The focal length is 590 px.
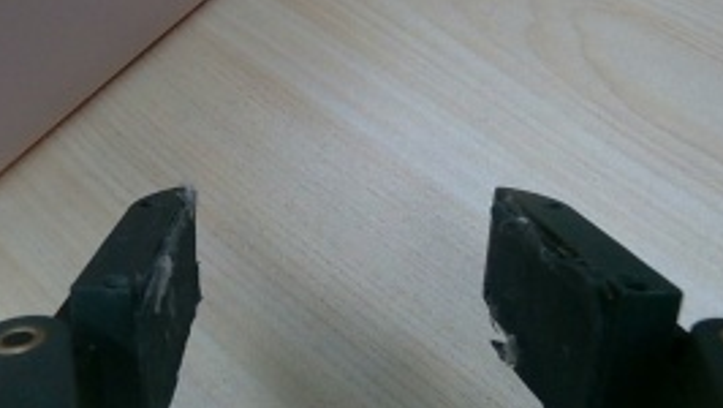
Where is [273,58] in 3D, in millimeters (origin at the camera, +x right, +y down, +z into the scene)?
(-25, -41, 163)

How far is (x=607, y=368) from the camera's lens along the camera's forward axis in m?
0.073

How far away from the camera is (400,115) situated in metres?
0.157

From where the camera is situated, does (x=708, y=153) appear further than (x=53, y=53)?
Yes

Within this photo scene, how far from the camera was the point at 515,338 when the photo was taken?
9.2 centimetres

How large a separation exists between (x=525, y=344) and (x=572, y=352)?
1.2 centimetres

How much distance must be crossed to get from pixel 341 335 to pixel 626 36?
11.4cm

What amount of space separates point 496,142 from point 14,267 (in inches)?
4.86

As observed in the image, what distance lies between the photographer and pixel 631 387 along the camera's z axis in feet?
0.243

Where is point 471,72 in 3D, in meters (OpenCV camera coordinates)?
(0.029, -0.036, 0.164)

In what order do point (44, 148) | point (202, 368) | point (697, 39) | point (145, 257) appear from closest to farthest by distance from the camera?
point (145, 257) < point (202, 368) < point (44, 148) < point (697, 39)

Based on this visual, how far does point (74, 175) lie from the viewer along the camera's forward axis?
0.146m

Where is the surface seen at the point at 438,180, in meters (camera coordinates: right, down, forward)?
(0.019, -0.006, 0.149)

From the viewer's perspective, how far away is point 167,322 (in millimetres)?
78

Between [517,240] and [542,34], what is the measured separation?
0.100 m

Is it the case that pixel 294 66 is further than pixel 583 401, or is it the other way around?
pixel 294 66

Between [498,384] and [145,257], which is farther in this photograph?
[498,384]

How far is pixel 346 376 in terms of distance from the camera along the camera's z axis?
5.07 inches

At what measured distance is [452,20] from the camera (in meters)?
0.171

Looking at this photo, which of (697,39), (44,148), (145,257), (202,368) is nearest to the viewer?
(145,257)

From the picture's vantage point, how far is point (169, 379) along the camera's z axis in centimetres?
7.9

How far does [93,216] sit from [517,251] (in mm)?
103
